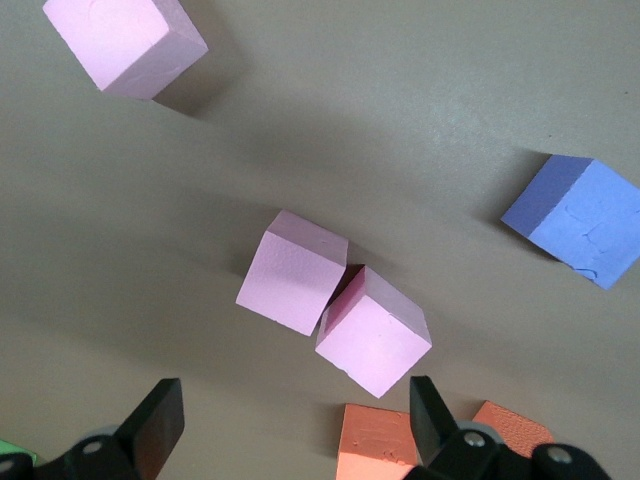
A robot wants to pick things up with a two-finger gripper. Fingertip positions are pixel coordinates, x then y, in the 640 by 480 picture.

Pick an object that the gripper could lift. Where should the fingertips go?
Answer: [[249, 247], [345, 292]]

